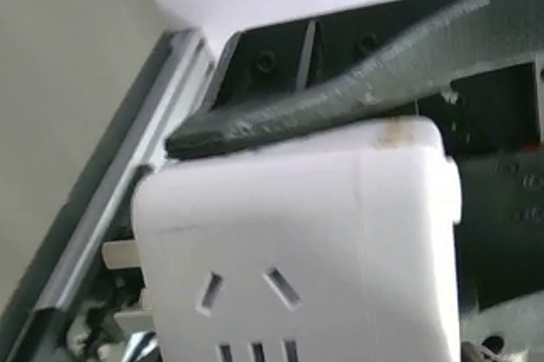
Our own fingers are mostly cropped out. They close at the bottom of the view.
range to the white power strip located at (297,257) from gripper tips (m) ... 0.040
